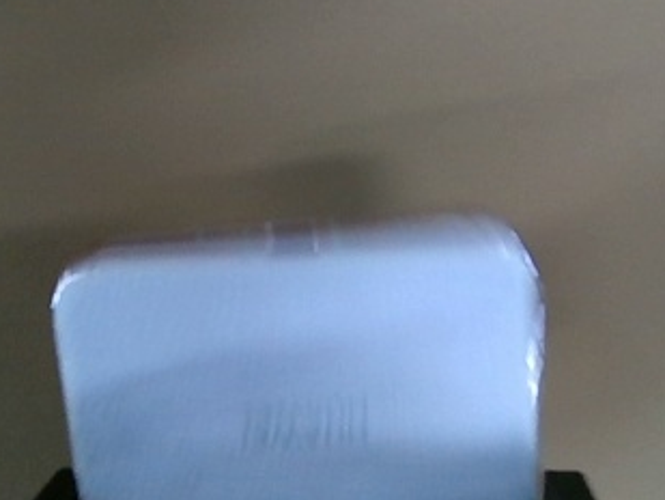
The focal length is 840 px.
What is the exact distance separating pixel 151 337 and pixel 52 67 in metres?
0.07

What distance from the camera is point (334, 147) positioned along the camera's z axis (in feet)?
0.65

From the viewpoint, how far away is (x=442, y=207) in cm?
21.7

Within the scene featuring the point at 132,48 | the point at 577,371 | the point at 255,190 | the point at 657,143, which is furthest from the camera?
the point at 577,371

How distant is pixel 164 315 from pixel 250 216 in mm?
74

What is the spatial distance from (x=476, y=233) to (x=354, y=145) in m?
0.08

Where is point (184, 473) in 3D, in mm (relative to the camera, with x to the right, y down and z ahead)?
(-22, 34, 131)

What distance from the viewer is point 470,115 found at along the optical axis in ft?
0.69

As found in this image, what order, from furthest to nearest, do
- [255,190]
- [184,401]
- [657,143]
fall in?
[657,143] > [255,190] > [184,401]

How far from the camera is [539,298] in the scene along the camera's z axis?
0.13 m

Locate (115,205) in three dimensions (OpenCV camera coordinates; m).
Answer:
(-0.046, -0.010, 0.182)

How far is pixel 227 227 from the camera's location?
195 mm

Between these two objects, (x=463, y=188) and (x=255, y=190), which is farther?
(x=463, y=188)

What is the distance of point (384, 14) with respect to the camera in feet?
0.61

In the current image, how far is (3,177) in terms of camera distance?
16.9 centimetres

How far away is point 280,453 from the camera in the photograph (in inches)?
5.15

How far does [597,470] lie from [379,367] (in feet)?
0.62

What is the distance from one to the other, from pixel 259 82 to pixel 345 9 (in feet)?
0.08

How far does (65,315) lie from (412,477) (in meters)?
0.06

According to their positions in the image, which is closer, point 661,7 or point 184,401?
point 184,401

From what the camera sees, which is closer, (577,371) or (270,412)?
(270,412)

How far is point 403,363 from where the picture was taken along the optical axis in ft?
0.42

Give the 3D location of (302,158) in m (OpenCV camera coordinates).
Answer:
(-0.007, -0.022, 0.195)
